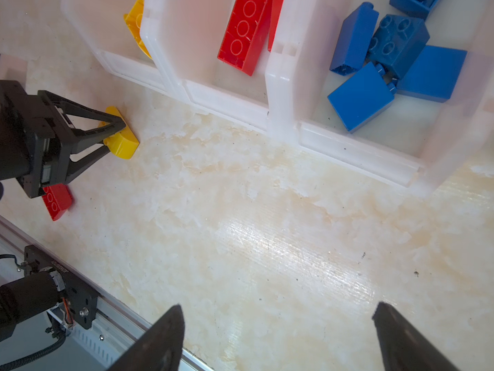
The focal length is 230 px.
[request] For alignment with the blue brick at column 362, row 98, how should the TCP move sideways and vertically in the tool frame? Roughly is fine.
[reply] Right: 65 mm / up: 64 mm
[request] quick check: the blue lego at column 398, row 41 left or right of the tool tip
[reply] Right
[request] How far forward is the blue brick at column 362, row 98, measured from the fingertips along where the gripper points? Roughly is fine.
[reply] Approximately 122 mm
